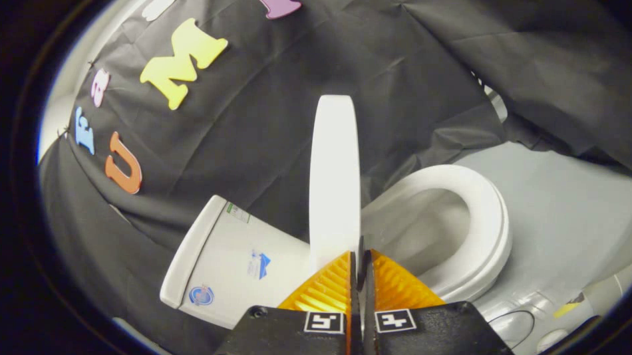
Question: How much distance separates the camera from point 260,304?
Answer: 35.6 cm, roughly.

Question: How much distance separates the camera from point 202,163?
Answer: 93.9 cm, roughly.

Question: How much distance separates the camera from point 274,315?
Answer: 7.0 cm, roughly.

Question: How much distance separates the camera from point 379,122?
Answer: 95.0 cm, roughly.

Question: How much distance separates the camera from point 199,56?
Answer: 67.9 cm, roughly.

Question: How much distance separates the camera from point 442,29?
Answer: 48.8 cm, roughly.

